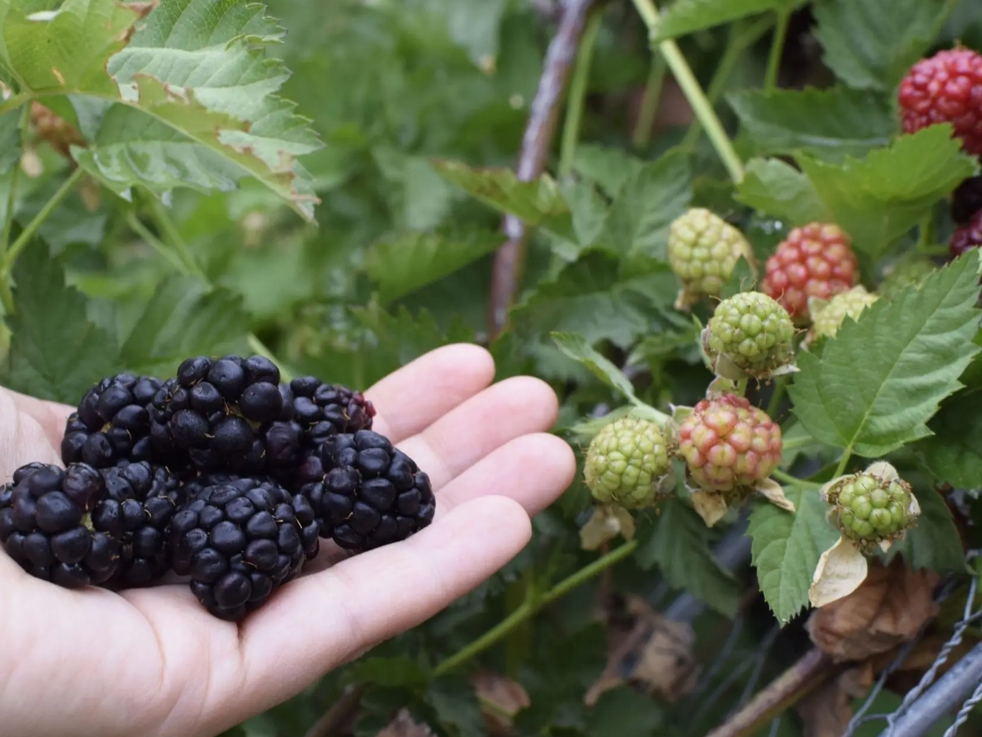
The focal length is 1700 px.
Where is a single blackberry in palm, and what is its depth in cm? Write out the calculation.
Pixel: (241, 543)
Endpoints: (178, 573), (309, 506)
Size in pixels = √((309 − 178)² + (573 − 506)²) = 147 px
Real size ≈ 2.7 cm
Depth = focal length × real size / size in pixels = 1700 × 2.7 / 147 = 31.2 cm
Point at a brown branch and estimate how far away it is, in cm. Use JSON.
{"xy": [545, 118], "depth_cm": 44.7}
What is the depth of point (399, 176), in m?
0.467
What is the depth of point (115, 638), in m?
0.286
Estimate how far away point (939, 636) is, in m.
0.341
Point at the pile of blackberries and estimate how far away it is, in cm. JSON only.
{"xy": [211, 484], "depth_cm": 33.2}
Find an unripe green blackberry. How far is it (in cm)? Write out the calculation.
Pixel: (628, 463)
Endpoints: (604, 502), (654, 421)
Size in pixels = √((654 − 604)² + (502 − 421)²) = 95 px
Real size ≈ 1.8 cm
Depth = focal length × real size / size in pixels = 1700 × 1.8 / 95 = 32.2 cm
